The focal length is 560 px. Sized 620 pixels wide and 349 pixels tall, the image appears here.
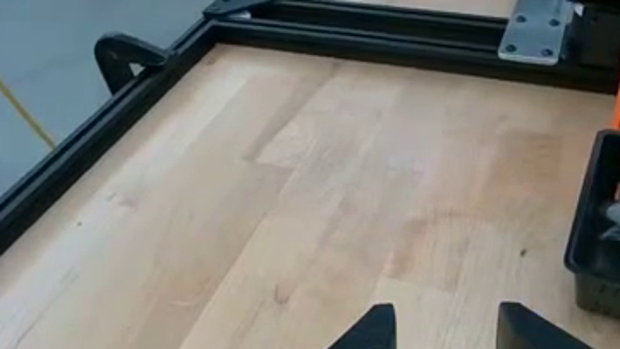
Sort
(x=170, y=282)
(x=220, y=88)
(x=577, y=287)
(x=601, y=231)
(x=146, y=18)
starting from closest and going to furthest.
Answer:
1. (x=577, y=287)
2. (x=601, y=231)
3. (x=170, y=282)
4. (x=220, y=88)
5. (x=146, y=18)

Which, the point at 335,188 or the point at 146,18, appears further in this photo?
the point at 146,18

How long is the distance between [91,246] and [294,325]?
158 millimetres

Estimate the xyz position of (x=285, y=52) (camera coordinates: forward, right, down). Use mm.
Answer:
(549, -20, -114)

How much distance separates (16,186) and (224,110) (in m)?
0.162

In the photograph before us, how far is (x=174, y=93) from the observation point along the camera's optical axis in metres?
0.520

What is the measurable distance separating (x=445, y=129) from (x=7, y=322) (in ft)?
1.055

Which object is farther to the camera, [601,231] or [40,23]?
[40,23]

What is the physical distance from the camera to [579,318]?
0.951 feet

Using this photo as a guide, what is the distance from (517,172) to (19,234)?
348mm

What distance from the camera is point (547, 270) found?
319 mm

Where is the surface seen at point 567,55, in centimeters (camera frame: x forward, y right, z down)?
(44.7, 21.5, -9.9)

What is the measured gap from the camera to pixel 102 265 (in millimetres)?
377

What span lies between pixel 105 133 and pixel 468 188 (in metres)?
0.288

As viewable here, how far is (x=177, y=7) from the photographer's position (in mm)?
2693

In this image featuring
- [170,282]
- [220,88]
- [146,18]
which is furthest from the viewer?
[146,18]

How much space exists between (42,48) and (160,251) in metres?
2.466

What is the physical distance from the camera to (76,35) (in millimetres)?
2602

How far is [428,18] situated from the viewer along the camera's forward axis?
52.7 centimetres

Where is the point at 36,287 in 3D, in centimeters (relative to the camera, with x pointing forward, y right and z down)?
(37.1, -17.0, 7.2)

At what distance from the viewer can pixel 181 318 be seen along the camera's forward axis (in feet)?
1.102

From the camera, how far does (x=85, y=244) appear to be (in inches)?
15.50
